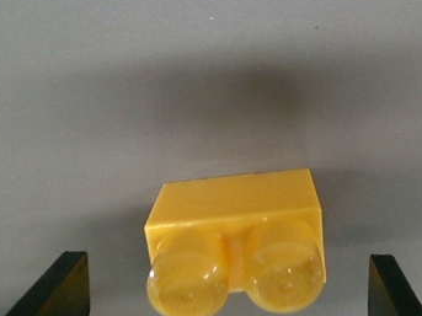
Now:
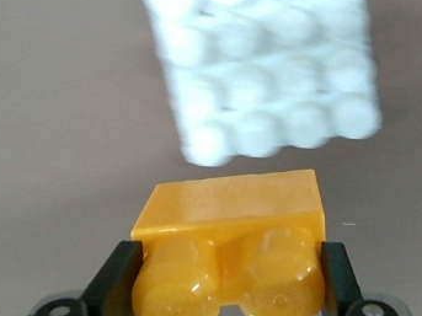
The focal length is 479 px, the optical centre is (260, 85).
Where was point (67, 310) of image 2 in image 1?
on the gripper
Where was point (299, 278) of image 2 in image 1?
moved
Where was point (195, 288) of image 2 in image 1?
moved
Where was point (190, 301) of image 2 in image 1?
moved
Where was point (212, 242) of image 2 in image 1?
moved
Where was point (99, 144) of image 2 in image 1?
out of view
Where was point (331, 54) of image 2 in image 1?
out of view
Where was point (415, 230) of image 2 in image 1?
out of view
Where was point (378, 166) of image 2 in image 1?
out of view
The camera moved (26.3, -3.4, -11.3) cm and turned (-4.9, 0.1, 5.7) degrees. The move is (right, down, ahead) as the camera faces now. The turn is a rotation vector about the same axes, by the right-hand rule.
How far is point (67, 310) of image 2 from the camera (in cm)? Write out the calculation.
In image 1: it moves with the camera, so can't triangulate
Depth ~ 11.3 cm
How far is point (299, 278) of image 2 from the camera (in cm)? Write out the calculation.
In image 1: it moved, so can't triangulate
Depth ~ 13.6 cm
